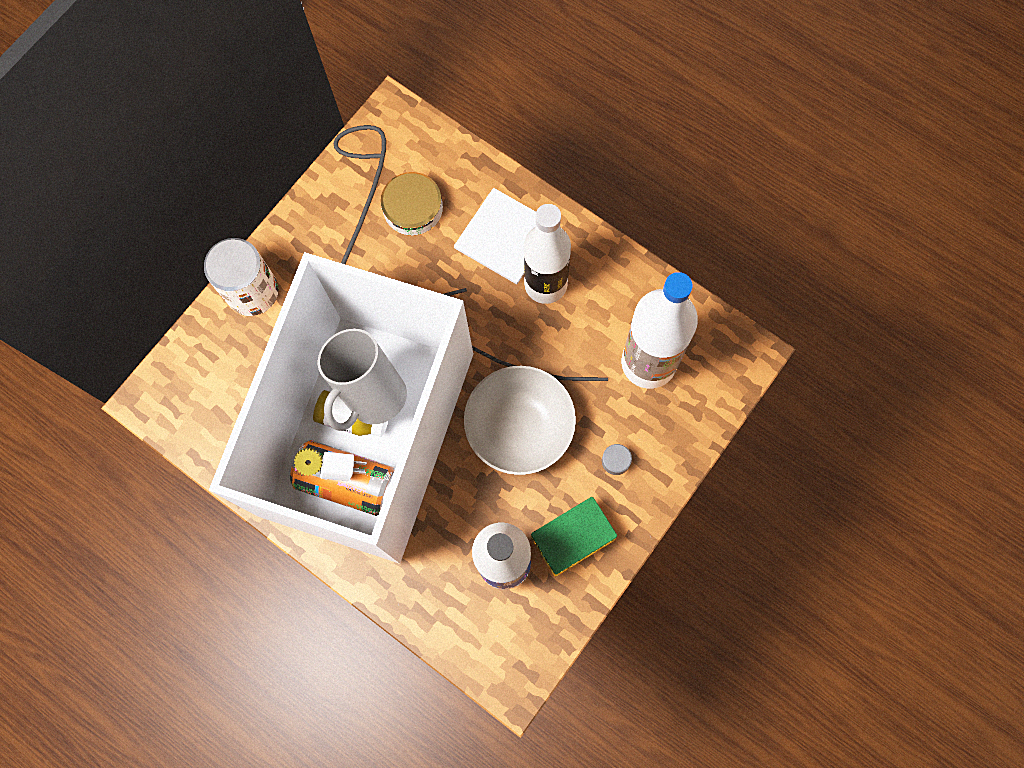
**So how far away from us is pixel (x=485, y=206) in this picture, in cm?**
150

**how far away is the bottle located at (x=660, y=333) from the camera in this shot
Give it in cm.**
123

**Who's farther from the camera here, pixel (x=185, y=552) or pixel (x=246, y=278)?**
pixel (x=185, y=552)

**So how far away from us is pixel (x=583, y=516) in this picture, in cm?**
135

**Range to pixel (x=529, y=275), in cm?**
139

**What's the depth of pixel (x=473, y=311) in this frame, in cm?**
147

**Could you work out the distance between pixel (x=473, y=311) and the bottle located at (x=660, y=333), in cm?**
33

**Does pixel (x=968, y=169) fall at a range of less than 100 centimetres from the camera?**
no

